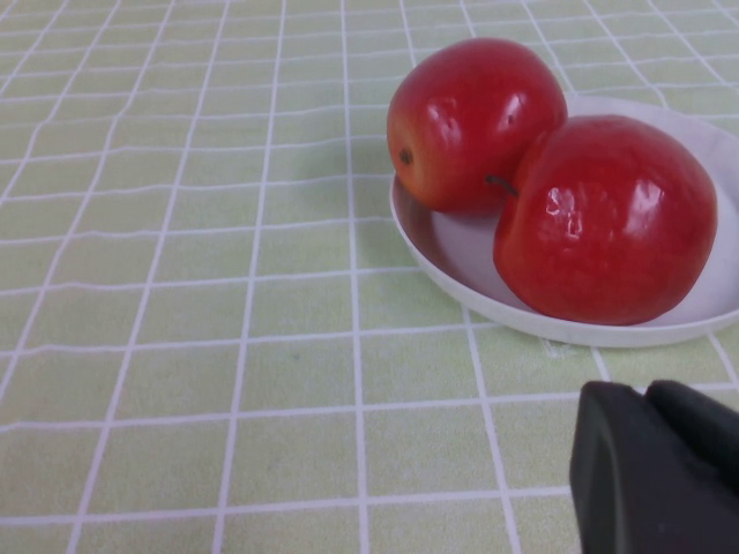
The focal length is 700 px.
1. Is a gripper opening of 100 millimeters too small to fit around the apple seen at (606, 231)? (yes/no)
No
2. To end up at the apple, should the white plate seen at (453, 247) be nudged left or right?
Right
